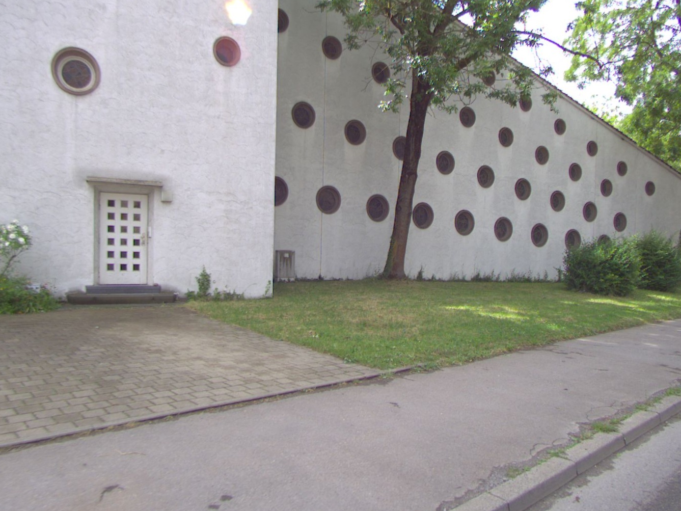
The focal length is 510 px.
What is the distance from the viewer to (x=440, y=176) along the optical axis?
20.2 m

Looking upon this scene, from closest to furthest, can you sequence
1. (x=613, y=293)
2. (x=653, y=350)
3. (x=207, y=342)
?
1. (x=207, y=342)
2. (x=653, y=350)
3. (x=613, y=293)

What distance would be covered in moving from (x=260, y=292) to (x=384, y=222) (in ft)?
25.8

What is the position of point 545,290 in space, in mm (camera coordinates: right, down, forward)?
(6498, 1075, 16513)

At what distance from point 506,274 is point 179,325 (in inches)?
650

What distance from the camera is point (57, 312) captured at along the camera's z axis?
9.11 m

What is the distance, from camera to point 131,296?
10740mm

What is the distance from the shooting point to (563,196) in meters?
23.2

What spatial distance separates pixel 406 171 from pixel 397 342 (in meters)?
10.6

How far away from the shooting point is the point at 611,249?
17.3m

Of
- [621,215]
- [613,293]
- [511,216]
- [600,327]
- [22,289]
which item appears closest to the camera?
[22,289]

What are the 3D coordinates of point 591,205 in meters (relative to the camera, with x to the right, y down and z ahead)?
(11.38, -2.20, 23.84)

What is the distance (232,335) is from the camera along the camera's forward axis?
304 inches

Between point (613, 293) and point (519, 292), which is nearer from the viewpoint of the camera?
point (519, 292)

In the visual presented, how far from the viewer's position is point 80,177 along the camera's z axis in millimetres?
10700

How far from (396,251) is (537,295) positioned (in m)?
4.59

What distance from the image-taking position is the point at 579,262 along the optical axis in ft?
57.7

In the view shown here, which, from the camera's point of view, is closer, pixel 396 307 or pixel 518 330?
pixel 518 330

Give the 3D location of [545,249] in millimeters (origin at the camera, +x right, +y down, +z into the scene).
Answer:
(8890, -219, 22645)

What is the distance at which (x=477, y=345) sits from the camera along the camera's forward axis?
7677 mm

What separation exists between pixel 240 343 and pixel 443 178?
48.4 feet

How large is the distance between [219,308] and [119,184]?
11.9 ft

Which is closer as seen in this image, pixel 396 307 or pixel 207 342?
pixel 207 342
